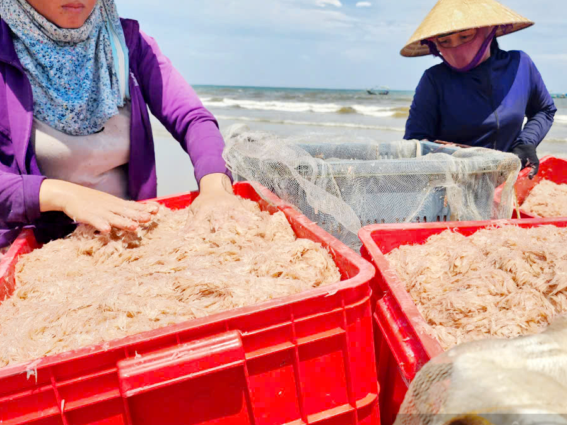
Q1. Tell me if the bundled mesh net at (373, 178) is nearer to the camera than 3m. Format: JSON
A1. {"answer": true}

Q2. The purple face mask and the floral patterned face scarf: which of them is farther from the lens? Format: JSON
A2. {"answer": "purple face mask"}

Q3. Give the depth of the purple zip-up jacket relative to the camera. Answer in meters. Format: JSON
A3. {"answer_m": 1.14}

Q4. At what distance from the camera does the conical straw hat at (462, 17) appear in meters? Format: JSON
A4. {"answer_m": 1.65}

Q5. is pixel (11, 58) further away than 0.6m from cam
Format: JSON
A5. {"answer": true}

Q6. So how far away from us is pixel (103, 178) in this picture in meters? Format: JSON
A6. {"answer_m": 1.31}

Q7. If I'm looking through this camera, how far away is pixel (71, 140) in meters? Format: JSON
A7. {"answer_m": 1.23}

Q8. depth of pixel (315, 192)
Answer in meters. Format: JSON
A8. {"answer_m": 1.23}

